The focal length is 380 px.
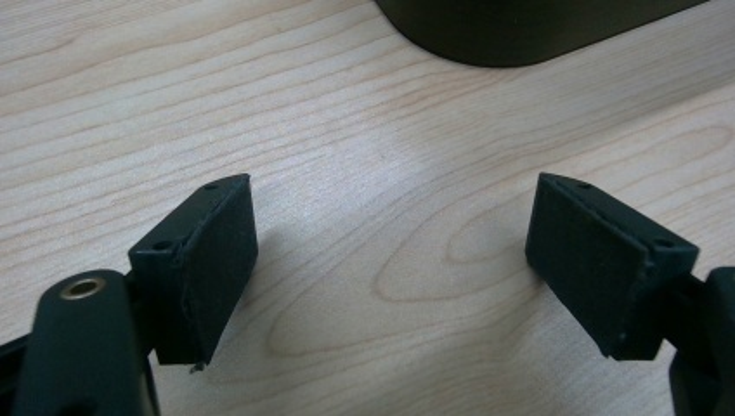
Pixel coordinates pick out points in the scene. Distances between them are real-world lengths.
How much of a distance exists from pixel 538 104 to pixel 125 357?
0.127 m

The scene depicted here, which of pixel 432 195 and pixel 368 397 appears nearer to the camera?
pixel 368 397

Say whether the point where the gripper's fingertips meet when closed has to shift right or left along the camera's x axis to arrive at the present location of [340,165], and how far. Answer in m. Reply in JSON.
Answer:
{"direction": "left", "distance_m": 0.018}

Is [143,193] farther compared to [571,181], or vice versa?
[143,193]

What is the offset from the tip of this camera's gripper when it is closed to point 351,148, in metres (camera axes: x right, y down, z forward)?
(-0.015, -0.020, 0.004)

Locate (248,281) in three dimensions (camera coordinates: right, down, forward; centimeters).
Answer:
(-3.1, 1.9, 9.8)

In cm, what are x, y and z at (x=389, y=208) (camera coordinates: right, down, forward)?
(0.6, 0.0, 10.7)

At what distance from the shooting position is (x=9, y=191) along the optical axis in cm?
10.8

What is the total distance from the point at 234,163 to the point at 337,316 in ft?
0.180

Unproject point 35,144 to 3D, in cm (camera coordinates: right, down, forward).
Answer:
(-10.2, -2.0, 11.5)

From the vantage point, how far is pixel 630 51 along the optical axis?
13.4cm

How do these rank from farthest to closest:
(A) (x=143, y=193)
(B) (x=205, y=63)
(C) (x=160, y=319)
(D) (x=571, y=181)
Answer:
(B) (x=205, y=63), (A) (x=143, y=193), (D) (x=571, y=181), (C) (x=160, y=319)

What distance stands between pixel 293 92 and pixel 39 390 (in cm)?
10.2

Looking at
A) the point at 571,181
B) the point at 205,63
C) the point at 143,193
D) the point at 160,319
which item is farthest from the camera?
the point at 205,63

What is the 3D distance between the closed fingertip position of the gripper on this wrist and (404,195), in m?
0.006

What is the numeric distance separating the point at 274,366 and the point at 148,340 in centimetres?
3.3

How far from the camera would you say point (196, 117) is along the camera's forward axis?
0.395ft

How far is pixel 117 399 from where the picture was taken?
4.3cm

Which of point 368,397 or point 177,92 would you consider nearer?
point 368,397

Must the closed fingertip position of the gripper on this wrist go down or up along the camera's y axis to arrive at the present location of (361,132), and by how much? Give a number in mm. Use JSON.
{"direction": "up", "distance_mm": 26}

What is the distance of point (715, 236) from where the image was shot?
0.105 metres

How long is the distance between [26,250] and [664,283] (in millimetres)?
146

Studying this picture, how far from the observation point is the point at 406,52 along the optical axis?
0.435 feet

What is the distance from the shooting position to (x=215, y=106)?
0.401 feet

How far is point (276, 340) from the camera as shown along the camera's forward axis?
9.2 cm

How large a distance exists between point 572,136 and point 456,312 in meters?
0.069

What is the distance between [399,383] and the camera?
0.289 ft
